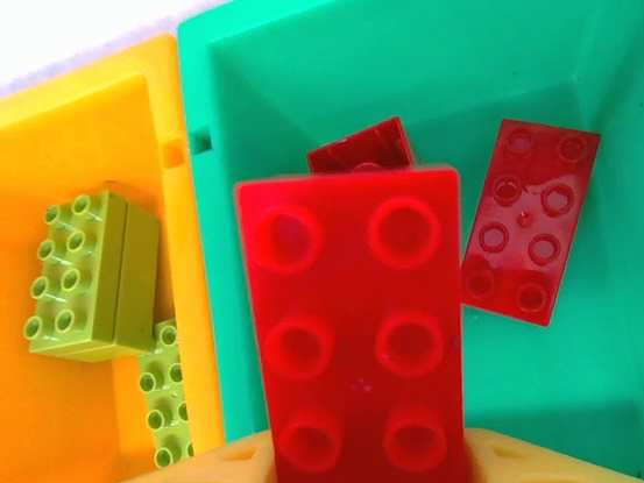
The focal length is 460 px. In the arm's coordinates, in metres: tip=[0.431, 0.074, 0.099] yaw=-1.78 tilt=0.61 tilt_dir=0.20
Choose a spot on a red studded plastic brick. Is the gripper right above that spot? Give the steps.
Red studded plastic brick: pixel (355, 326)
Going straight down, the gripper lands at: (374, 453)
Offset right in the image: about 0.005 m, ignoring height (the point only appears left of the landing spot because of the viewpoint)
Offset up in the image: about 0.027 m
Image right, in the arm's axes = (cos(yaw), sin(yaw)) = (cos(-1.78), sin(-1.78)) = (-0.208, -0.978)
Image up, in the arm's axes = (-sin(yaw), cos(yaw)) = (0.978, -0.208)
Move = offset right * image right + offset up * image up = 0.005 * (-0.208, -0.978) + 0.027 * (0.978, -0.208) = (0.025, -0.011) m
New position = tip + move = (0.431, 0.074) + (0.025, -0.011) = (0.456, 0.063) m
Length of the move = sqrt(0.025^2 + (-0.011)^2) = 0.027 m
Lined up (within 0.02 m)? 0.027 >= 0.02, so no
